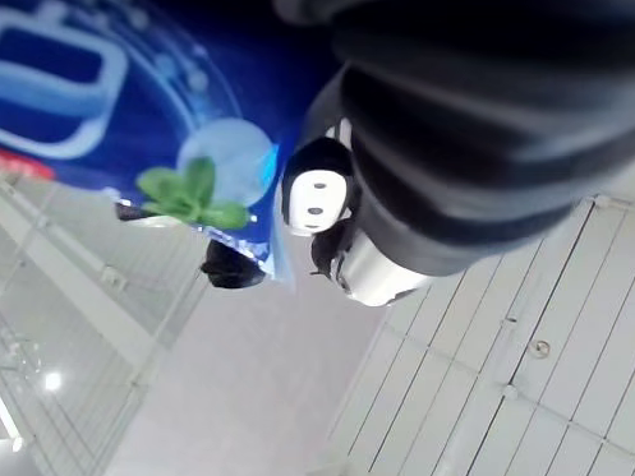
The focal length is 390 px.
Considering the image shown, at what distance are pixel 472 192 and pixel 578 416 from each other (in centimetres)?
201.1

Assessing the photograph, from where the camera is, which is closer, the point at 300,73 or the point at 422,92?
the point at 422,92

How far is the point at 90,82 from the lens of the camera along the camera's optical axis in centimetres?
10.5

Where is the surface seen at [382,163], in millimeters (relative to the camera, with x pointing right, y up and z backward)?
(15, 18, -93)

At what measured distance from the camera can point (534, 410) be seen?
1.73 metres

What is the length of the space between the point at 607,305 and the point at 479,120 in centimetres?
208.0

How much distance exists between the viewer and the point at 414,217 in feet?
0.37

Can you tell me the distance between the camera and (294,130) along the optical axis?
0.10 meters

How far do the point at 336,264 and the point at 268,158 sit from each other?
0.11 m

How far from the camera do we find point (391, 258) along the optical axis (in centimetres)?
14.9

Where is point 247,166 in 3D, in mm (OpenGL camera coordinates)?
(-20, 20, -106)

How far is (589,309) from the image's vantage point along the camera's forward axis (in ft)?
5.80

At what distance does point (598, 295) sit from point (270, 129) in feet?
6.86

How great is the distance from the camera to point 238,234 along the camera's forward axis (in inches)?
4.74

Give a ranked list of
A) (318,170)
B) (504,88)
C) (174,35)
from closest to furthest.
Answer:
(504,88)
(174,35)
(318,170)

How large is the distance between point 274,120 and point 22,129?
5.8 centimetres

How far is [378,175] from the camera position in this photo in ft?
0.33

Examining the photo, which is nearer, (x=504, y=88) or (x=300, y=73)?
(x=504, y=88)

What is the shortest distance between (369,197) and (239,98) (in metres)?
0.05

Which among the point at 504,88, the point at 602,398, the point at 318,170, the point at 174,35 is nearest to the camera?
the point at 504,88

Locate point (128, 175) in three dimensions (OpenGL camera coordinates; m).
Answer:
(-0.050, 0.016, -0.099)

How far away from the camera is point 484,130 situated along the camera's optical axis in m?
0.07

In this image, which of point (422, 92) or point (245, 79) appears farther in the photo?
point (245, 79)
